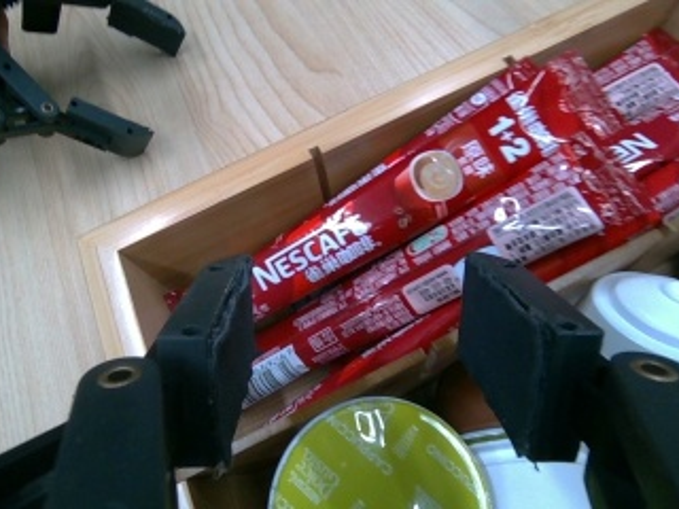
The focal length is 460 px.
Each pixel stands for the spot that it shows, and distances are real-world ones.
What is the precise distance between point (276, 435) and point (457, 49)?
22.1cm

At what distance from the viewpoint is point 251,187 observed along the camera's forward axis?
140 mm

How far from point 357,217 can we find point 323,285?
0.025 meters

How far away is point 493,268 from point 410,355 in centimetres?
3.6

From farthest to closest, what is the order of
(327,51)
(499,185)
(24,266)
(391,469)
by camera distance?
(327,51), (24,266), (499,185), (391,469)

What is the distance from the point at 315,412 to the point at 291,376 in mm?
44

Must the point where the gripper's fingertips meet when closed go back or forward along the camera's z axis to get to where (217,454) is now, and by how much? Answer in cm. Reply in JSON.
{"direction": "back", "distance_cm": 4.1}

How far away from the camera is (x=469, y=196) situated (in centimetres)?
13.5

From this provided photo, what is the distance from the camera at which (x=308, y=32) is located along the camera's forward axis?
0.268 metres

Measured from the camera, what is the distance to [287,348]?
155mm

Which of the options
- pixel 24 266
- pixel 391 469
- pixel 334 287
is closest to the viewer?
pixel 391 469

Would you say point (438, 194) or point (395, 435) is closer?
point (395, 435)

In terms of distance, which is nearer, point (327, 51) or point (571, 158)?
point (571, 158)

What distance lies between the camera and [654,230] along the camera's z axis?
124 mm

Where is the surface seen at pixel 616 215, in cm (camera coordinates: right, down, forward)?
(7.1, -1.0, 12.2)

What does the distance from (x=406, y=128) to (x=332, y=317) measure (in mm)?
65

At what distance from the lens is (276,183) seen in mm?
145

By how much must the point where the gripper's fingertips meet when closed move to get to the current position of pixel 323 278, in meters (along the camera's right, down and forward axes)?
(-0.009, 0.001, 0.030)

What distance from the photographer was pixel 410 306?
0.457 feet

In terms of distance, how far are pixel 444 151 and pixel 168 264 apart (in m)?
0.096

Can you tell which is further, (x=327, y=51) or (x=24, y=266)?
(x=327, y=51)

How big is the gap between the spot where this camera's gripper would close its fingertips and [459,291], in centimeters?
3.8

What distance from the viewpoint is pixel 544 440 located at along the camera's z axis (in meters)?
0.072

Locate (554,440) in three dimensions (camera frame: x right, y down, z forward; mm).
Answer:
(33, 29, 72)

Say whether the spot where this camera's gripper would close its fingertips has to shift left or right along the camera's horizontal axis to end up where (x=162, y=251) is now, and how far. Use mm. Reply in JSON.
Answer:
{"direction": "left", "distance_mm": 61}

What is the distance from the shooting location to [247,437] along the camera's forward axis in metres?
0.109

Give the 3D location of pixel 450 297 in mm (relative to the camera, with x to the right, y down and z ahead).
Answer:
(32, 13, 136)
